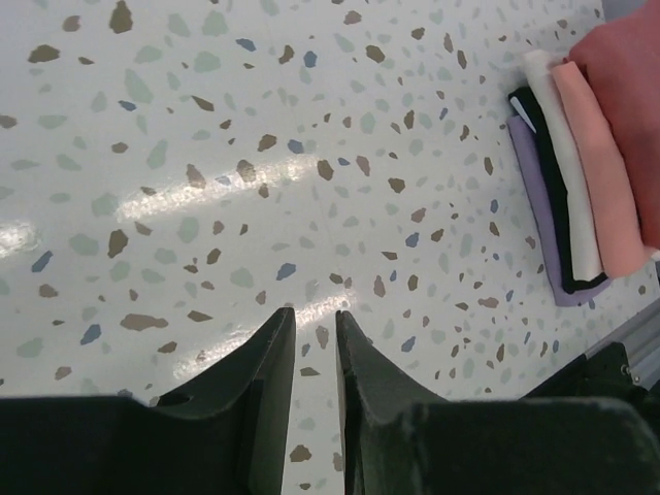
far object pixel (x=462, y=57) vs pixel (x=2, y=298): Pixel (x=462, y=57).
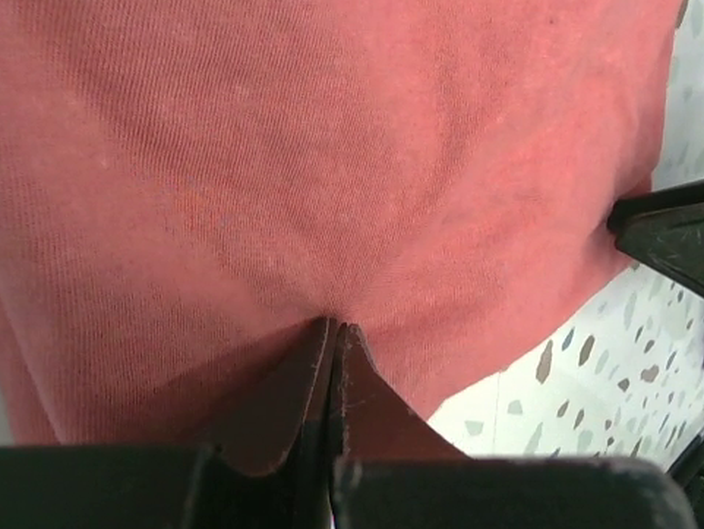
far object pixel (x=515, y=415) vs pixel (x=334, y=238): Pixel (x=515, y=415).
